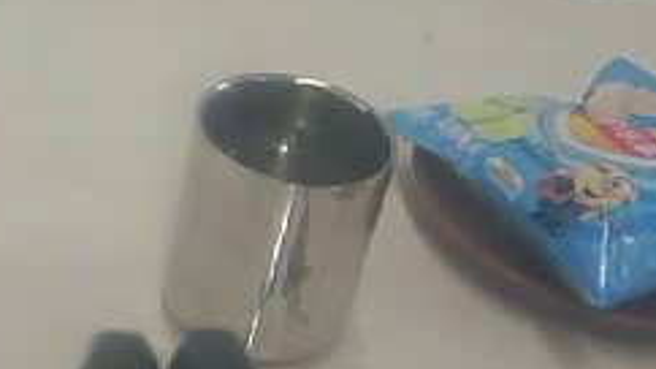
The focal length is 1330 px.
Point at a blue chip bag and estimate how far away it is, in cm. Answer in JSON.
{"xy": [632, 185], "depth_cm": 50.1}
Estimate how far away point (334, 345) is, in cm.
47.5
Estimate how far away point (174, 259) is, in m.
0.472
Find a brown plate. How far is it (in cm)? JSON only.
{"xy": [454, 218], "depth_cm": 53.2}
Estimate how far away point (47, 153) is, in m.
0.557
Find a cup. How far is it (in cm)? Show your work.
Location: (307, 191)
Endpoints: (183, 200), (369, 236)
Size in pixels = √((369 - 183)² + (236 - 200)²) = 189 px
Actual size ≈ 6.3 cm
Distance from the camera = focal length × actual size / size in pixels = 1330 × 6.3 / 189 = 44.3 cm
